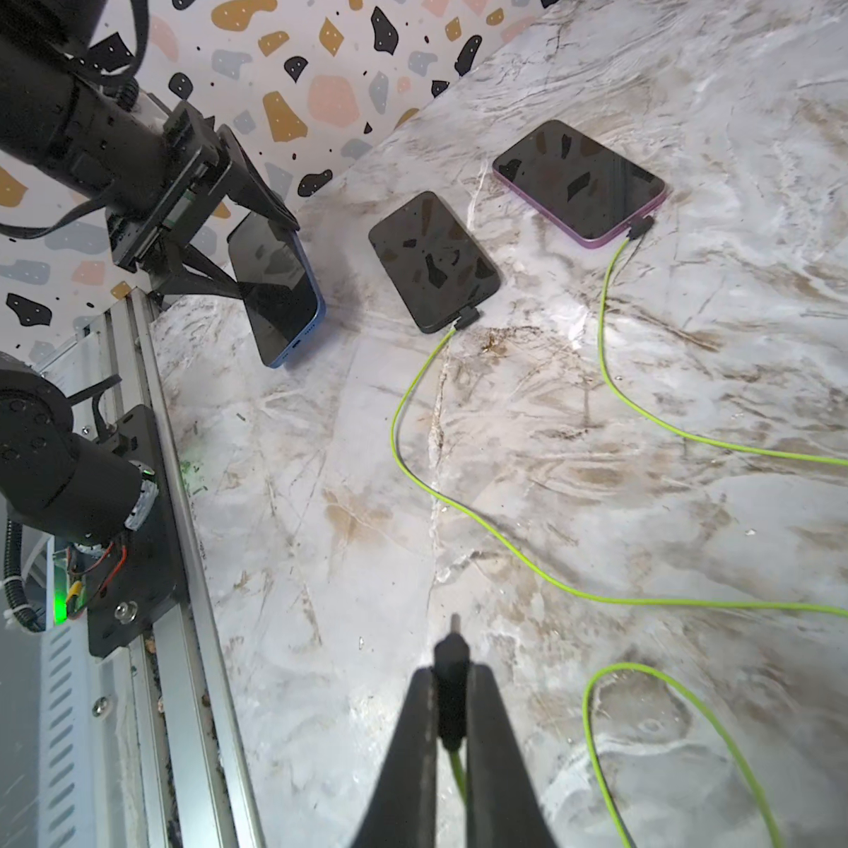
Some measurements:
* **the purple-edged phone near x=564, y=172 span across (meters):** 0.07
* **measured depth of the black phone near x=442, y=272 (meters):** 0.38
